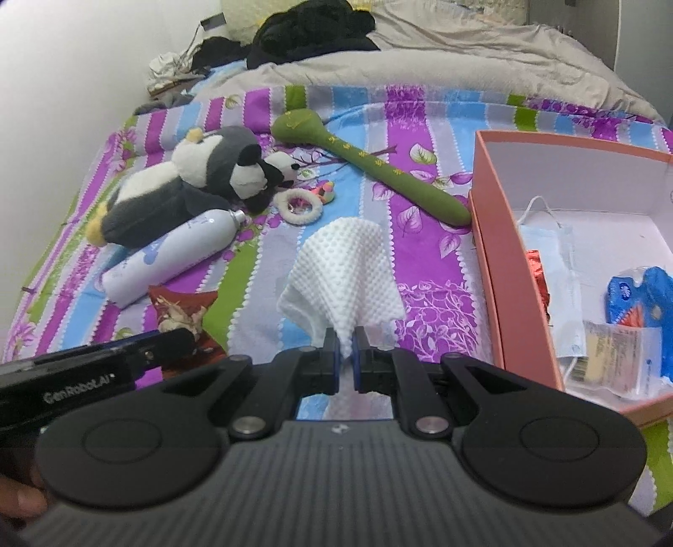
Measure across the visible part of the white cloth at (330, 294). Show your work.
True span ~ 6.9 cm
Edges: (292, 321), (389, 254)
Apparent span = sqrt((389 - 292)**2 + (321 - 254)**2) = 118 px
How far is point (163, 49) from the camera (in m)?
1.448
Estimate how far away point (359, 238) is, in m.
0.163
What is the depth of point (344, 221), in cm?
16.6
